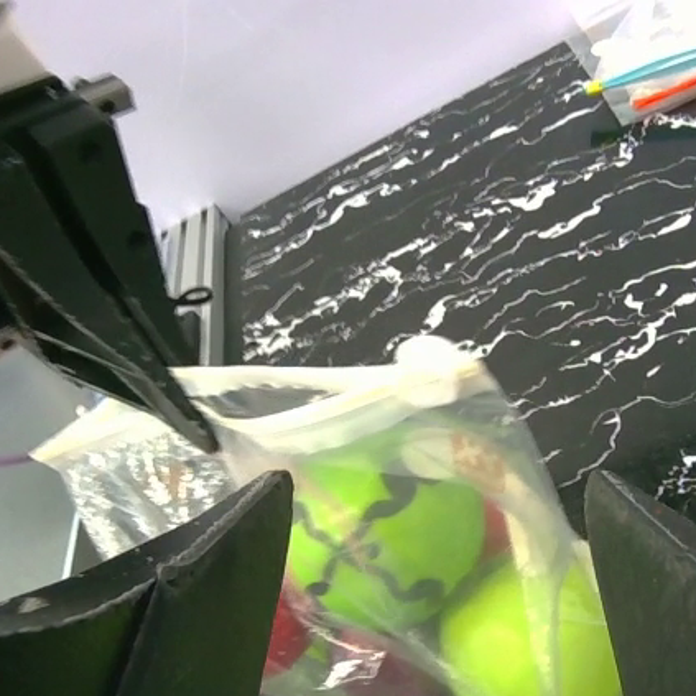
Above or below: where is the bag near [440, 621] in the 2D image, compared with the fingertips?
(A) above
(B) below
B
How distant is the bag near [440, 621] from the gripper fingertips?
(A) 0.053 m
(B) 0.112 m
B
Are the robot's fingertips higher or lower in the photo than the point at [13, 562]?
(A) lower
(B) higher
B
